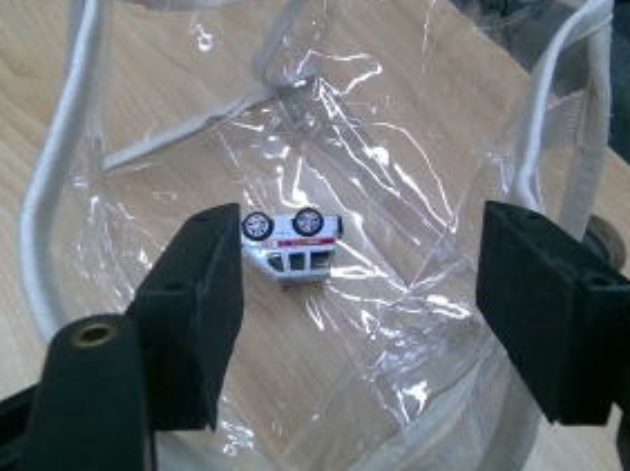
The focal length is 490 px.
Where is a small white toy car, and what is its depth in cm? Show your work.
Position in the image: (291, 242)
Endpoints: (292, 215), (292, 282)
Span in pixels = 282 - 215 = 67 px
Real span ≈ 3.8 cm
Depth = focal length * real span / span in pixels = 490 * 3.8 / 67 = 27.8 cm
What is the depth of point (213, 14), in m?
0.39
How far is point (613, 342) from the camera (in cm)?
6.9
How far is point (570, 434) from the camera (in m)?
0.28
